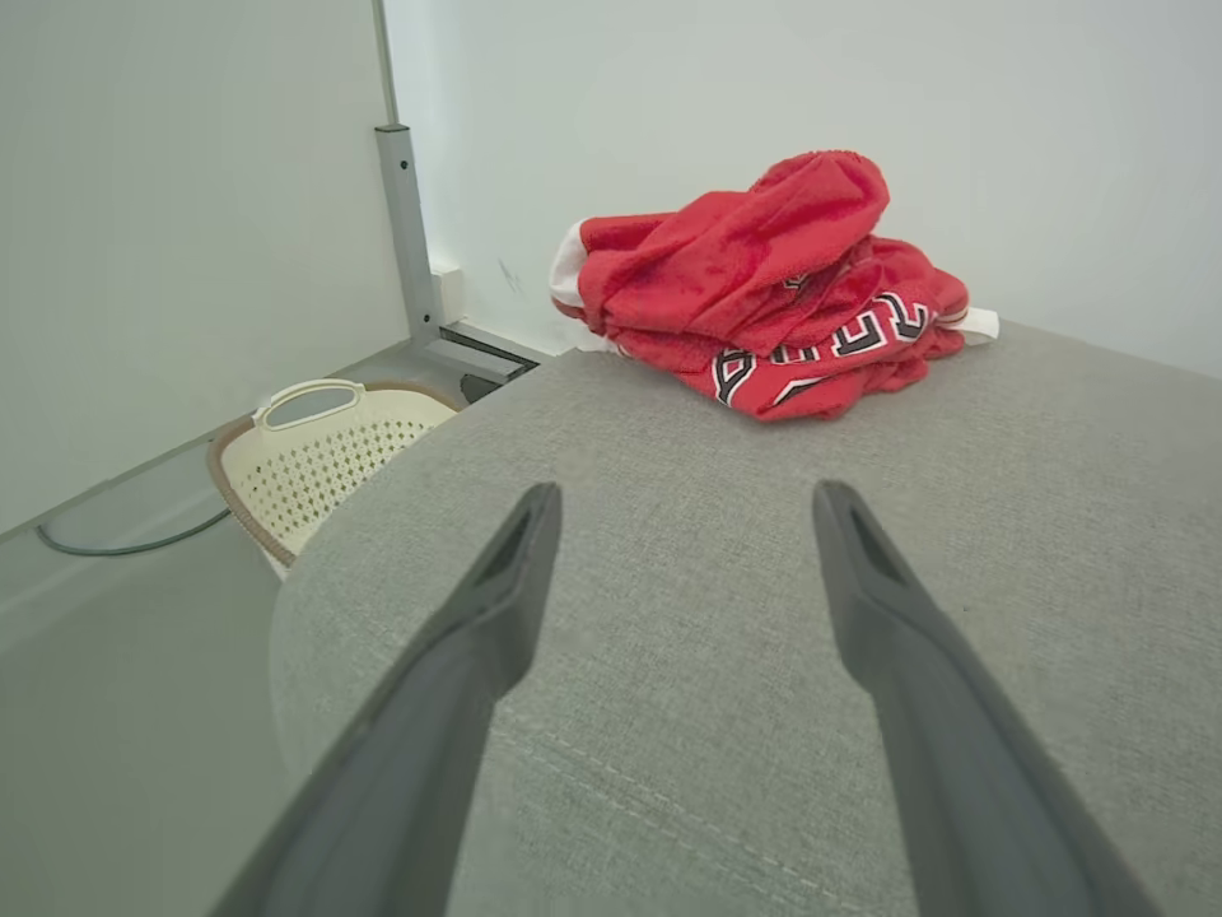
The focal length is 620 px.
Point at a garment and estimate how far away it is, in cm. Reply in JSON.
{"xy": [774, 285], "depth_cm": 32.7}
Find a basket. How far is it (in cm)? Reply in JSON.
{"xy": [323, 446], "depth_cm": 71.4}
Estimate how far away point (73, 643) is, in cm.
57.5
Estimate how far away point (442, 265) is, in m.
1.011
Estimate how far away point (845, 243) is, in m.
0.319
